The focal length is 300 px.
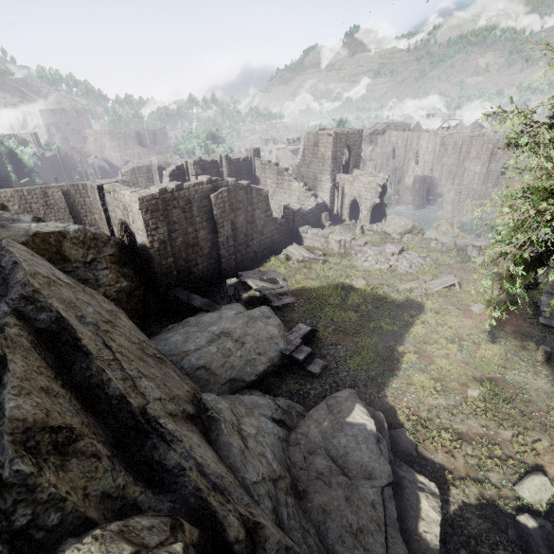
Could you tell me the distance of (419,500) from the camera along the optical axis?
25.1 ft

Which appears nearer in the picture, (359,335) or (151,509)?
(151,509)

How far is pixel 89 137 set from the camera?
81.3 meters

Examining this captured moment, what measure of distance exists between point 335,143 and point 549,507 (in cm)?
3338

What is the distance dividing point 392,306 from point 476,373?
608 cm

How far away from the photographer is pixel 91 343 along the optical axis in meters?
7.36

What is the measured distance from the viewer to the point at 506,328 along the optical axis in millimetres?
15260

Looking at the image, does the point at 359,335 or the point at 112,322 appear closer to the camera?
the point at 112,322

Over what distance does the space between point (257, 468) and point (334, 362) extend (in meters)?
7.80

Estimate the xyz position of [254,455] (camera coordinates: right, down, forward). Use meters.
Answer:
(-0.55, 4.44, 7.52)

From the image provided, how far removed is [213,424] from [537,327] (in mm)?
16698

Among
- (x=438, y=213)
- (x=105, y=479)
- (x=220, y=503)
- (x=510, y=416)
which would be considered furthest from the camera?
(x=438, y=213)

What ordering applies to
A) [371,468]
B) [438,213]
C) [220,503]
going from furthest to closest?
[438,213], [371,468], [220,503]

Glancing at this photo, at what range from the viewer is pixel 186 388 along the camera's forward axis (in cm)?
1001

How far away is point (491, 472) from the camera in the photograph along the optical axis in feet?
29.6

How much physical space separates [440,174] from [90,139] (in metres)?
85.1

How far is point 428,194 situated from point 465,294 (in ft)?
146

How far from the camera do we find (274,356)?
45.3 feet

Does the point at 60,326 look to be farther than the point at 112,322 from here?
No

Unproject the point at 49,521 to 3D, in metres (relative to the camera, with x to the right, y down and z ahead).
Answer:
(-2.69, 2.91, 3.68)

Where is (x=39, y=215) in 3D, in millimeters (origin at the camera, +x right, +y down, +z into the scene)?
(-25522, -6645, 33623)

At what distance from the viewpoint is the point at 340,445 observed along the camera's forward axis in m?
8.82

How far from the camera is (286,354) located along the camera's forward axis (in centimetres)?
1377
